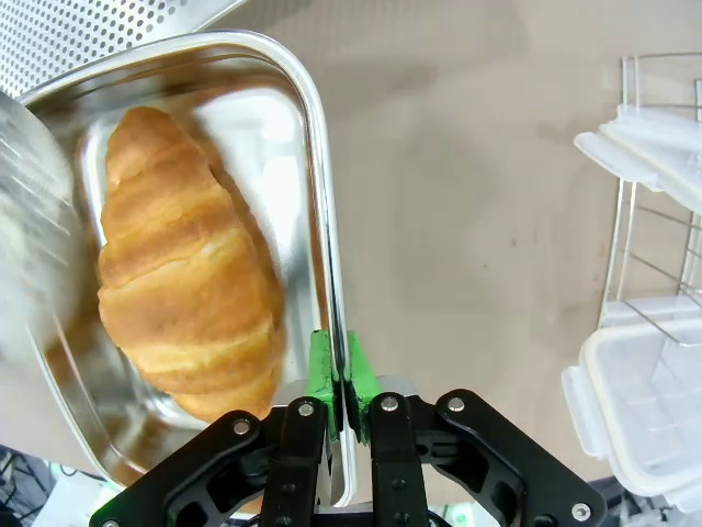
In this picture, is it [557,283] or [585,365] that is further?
[557,283]

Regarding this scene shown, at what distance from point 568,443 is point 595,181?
0.266 meters

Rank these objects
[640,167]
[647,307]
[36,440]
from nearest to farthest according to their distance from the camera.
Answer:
[640,167], [647,307], [36,440]

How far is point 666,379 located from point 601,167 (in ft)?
0.545

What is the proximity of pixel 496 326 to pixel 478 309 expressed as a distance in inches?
0.91

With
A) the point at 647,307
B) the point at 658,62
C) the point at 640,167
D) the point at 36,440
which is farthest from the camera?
the point at 36,440

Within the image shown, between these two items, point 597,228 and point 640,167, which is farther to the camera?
point 597,228

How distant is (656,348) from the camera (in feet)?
0.794

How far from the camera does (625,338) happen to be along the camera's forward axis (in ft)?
0.829

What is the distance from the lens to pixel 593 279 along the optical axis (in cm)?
28.3

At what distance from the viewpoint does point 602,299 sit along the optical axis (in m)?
0.289

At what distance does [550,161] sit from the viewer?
0.254 m

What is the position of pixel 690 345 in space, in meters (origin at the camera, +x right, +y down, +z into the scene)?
(0.276, 0.060, 0.235)

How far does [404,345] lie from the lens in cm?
31.3

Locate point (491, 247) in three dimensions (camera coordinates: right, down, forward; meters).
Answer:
(0.103, -0.018, 0.280)

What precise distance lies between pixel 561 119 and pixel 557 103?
1.1cm

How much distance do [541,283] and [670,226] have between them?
13.5 cm

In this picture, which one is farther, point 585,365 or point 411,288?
point 411,288

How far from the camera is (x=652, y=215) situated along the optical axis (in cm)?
25.9

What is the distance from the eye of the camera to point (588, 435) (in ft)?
0.653

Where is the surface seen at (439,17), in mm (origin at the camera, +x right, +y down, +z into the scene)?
(59, -170, 225)

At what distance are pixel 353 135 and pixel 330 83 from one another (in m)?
0.039

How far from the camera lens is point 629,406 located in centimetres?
20.8
